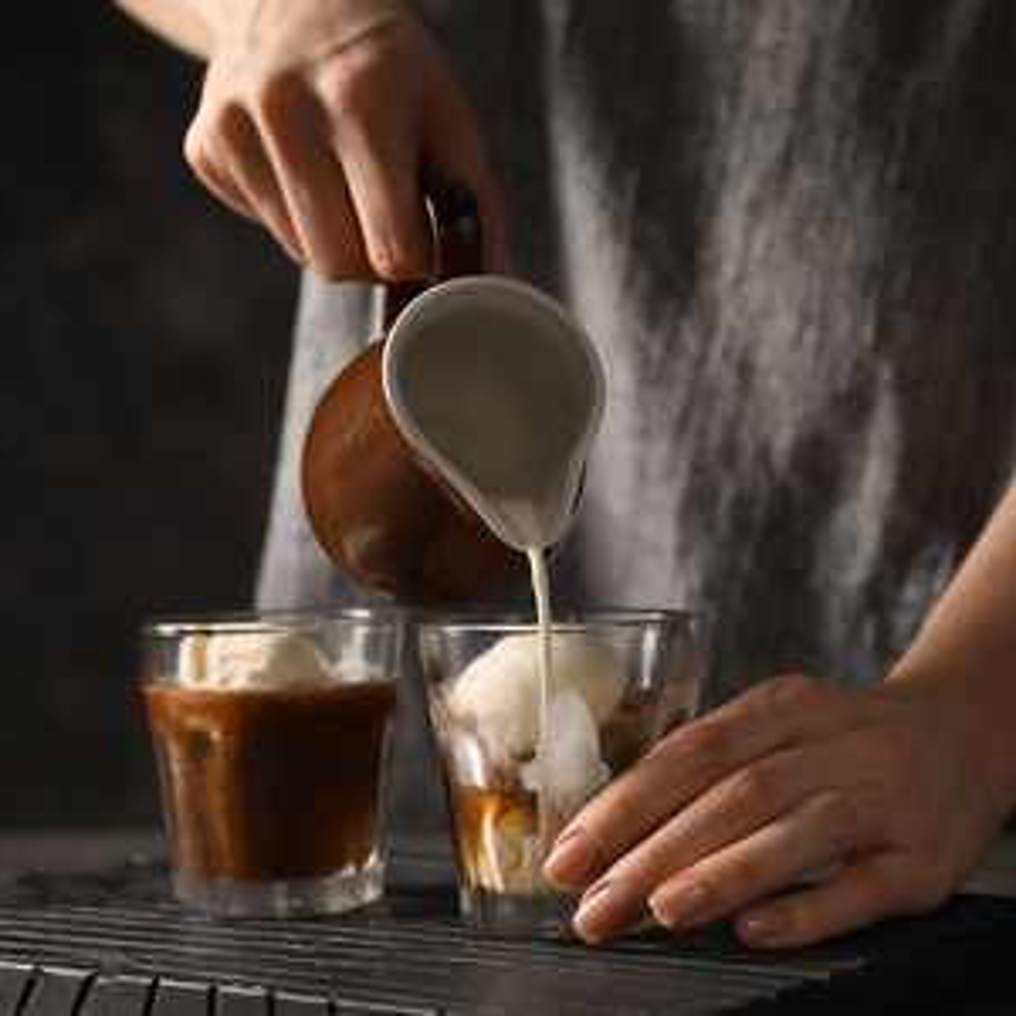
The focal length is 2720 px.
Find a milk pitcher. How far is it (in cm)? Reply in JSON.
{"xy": [455, 428], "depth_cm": 80.2}
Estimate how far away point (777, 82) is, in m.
1.062
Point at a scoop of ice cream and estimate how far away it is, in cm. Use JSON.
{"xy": [519, 689], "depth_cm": 77.6}
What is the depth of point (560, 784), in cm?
77.5
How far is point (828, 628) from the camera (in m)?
1.087
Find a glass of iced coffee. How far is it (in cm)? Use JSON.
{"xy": [543, 739], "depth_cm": 77.3}
